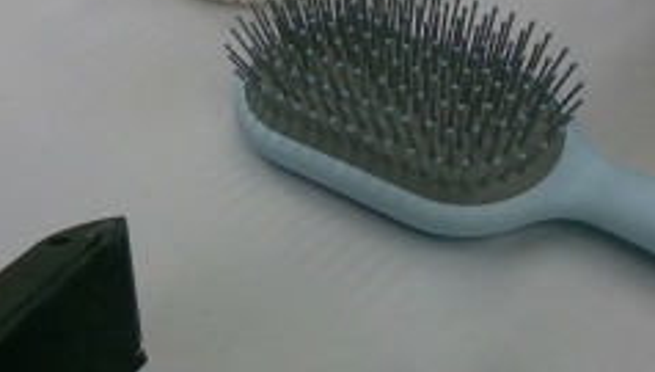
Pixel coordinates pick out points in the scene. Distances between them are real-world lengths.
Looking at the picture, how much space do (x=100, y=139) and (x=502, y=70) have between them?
0.14 m

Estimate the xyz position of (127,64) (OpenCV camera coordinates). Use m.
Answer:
(-0.081, -0.050, 0.251)

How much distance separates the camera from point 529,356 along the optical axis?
155 mm

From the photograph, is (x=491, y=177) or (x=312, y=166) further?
(x=312, y=166)

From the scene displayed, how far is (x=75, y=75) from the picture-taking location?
0.25 m

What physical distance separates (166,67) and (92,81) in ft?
0.10

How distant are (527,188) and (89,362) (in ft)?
0.43

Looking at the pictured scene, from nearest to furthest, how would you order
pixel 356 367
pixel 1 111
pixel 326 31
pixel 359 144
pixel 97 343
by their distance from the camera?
pixel 97 343 < pixel 356 367 < pixel 359 144 < pixel 326 31 < pixel 1 111

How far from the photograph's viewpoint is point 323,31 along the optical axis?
202mm

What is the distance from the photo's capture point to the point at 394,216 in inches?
7.17

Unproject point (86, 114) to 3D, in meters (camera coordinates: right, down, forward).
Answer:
(-0.090, -0.027, 0.230)

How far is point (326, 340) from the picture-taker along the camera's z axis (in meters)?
0.16

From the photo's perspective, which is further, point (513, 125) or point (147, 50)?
point (147, 50)

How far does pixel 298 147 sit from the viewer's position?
193 mm

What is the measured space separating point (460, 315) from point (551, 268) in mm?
33

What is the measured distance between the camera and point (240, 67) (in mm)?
213

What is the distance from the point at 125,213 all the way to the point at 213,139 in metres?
0.04

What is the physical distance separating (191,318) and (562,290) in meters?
0.11

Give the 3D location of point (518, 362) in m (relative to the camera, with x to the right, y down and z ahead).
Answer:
(0.051, 0.046, 0.154)

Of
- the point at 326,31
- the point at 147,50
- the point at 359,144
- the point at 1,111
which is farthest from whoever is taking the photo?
the point at 147,50

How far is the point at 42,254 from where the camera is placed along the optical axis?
8.1 cm

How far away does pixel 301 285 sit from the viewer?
174mm

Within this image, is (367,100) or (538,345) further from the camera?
(367,100)
